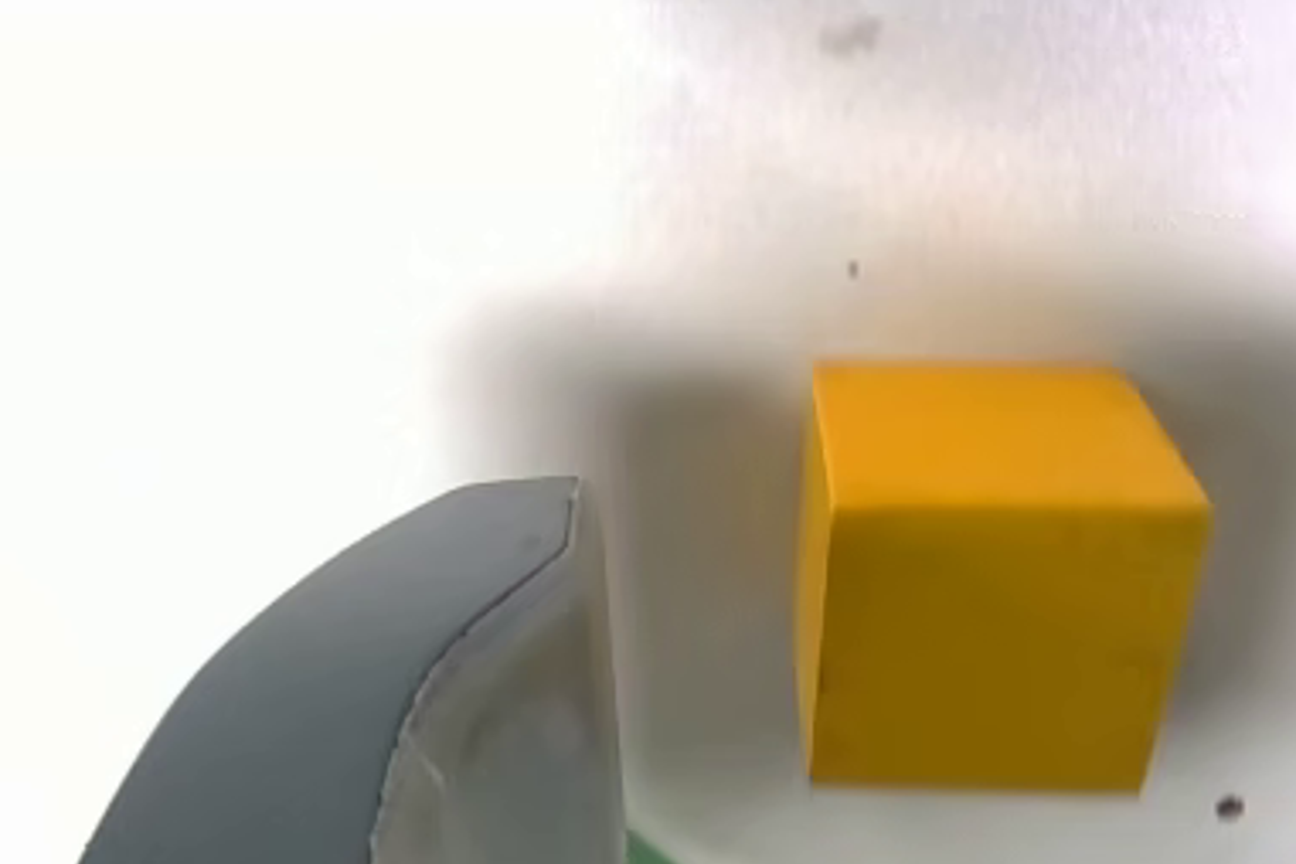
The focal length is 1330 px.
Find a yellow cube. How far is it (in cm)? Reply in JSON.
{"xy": [1005, 596], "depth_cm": 14.8}
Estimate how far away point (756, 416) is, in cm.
18.1
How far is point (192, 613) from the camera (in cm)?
20.6
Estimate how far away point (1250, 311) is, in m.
0.168
